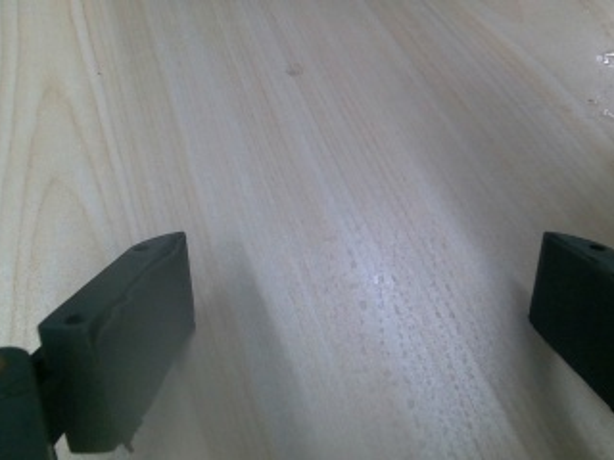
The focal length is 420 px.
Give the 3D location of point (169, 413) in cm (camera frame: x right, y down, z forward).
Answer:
(-3.0, 4.1, 9.3)

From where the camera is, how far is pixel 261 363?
98 millimetres

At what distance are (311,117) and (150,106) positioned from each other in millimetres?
53

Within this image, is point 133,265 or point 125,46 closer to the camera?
point 133,265

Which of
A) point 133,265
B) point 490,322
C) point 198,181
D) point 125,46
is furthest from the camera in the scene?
point 125,46

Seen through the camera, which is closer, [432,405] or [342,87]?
[432,405]

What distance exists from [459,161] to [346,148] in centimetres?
3.4

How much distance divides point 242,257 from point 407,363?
1.93 inches

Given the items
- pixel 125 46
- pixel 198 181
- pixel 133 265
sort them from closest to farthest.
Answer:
pixel 133 265
pixel 198 181
pixel 125 46

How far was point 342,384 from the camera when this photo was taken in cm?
9.4

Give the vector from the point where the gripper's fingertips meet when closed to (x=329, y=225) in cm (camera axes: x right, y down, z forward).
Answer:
(-0.8, -0.8, 0.2)

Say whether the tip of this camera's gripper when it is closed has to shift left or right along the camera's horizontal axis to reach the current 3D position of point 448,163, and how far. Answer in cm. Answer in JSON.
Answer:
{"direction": "right", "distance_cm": 2.8}

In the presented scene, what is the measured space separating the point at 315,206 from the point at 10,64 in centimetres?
12.4

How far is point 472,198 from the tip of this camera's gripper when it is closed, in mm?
37

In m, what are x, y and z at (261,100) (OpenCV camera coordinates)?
(-0.015, -0.042, 0.137)

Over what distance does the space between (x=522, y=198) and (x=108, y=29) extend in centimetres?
15.7

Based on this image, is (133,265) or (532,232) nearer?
(133,265)

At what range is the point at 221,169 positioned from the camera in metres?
0.125

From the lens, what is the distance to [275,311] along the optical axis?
0.103 metres

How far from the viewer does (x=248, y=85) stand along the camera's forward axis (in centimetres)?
14.1

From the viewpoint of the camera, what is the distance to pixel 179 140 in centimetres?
13.0

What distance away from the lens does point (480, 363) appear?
0.311 feet

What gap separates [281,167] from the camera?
0.124 metres

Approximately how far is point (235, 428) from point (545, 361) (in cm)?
7.2

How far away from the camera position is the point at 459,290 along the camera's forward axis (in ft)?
0.340

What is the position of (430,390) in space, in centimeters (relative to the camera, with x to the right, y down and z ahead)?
(2.8, 3.6, 9.3)

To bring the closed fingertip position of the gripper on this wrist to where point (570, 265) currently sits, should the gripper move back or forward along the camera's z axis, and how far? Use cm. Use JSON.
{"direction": "back", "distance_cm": 3.6}
